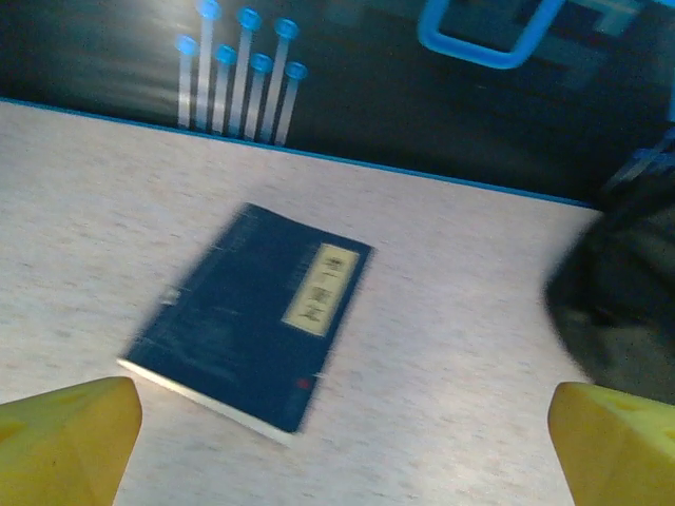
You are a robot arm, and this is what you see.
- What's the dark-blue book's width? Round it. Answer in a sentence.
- Side to side, the width of the dark-blue book is about 13 cm.
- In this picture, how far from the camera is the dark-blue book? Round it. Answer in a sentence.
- The camera's distance to the dark-blue book comes out to 32 cm.
